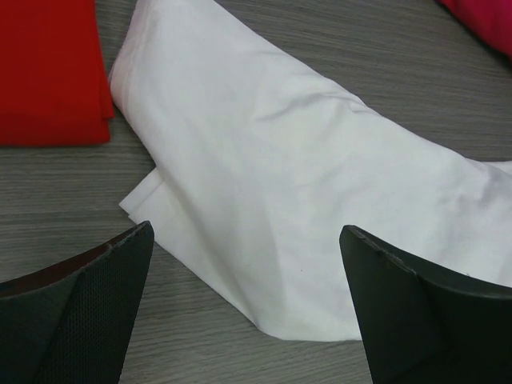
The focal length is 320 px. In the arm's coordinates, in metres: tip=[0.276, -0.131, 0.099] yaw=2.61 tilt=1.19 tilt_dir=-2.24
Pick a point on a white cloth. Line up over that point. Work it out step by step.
White cloth: pixel (273, 158)
Spot straight below the gripper: (216, 248)
Error right in the picture ≈ 0.043 m
Error up in the picture ≈ 0.073 m
Picture right, in the arm's axes = (cos(yaw), sin(yaw)) = (cos(2.61), sin(2.61)) = (-0.862, 0.507)
Picture up, in the arm's axes = (-sin(yaw), cos(yaw)) = (-0.507, -0.862)
Move = error right × picture right + error up × picture up = 0.043 × (-0.862, 0.507) + 0.073 × (-0.507, -0.862) = (-0.074, -0.041) m
Target = tip + move = (0.276, -0.131) + (-0.074, -0.041) = (0.202, -0.172) m
Distance to move = √((-0.074)² + (-0.041)²) = 0.085 m
Lined up already (within 0.02 m)? 0.085 ≥ 0.02, so no
